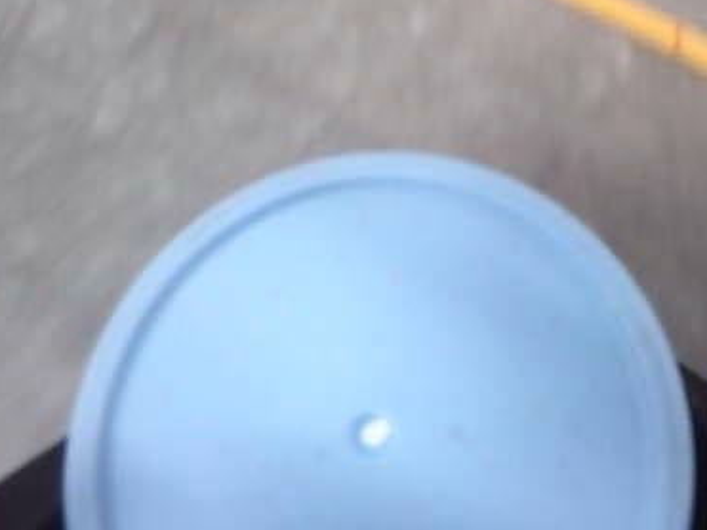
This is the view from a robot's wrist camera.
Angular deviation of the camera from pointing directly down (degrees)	23°
